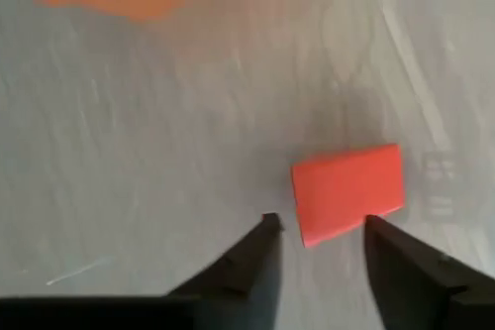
To aim at the red block seen at (346,183), where should the TCP go, across and up or down? Reply in plain English.
Answer: 12 mm to the right and 9 mm up, roughly.
please estimate depth for the red block seen at (346,183)
Reply in plain English.
Answer: I'd say 127 mm.
